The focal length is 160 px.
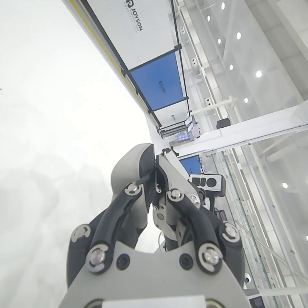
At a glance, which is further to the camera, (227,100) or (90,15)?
(227,100)

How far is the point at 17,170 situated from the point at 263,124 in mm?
4271

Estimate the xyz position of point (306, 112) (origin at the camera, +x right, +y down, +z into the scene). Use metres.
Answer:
(2.919, -0.806, 2.788)

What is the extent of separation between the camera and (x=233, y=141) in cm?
376.3

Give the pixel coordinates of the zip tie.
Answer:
(143, 180)

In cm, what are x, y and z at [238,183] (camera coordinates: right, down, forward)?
(300.2, 104.8, 523.9)

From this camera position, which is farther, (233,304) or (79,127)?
(79,127)

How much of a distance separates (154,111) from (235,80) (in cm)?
291.3

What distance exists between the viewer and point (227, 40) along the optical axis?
4.43m

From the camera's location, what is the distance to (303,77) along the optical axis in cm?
307.5

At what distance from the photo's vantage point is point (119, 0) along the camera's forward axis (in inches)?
66.77

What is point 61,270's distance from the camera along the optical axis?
0.535ft

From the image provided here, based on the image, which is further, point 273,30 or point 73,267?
point 273,30

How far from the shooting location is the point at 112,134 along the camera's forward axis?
38.2 cm

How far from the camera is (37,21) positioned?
0.24 m

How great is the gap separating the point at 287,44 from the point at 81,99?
4.79m

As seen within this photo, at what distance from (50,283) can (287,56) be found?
4.95 m

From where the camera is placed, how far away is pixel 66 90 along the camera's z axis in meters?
0.26
